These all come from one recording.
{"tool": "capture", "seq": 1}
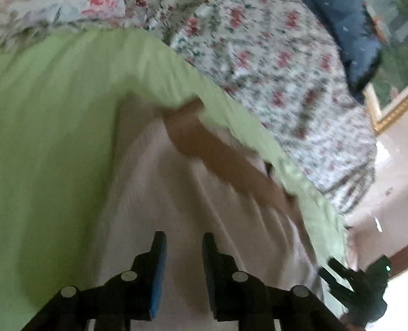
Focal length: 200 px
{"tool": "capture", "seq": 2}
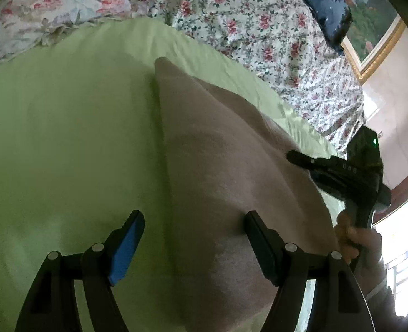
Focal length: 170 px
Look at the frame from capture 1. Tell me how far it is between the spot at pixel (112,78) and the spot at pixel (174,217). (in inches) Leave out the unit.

8.7

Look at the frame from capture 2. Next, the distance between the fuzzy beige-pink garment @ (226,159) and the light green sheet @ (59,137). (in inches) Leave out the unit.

6.8

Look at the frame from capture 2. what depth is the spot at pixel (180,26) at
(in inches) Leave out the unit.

15.2

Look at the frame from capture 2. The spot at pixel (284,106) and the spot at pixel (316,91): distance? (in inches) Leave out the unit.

8.1

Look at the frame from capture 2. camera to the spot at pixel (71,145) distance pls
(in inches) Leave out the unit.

5.4

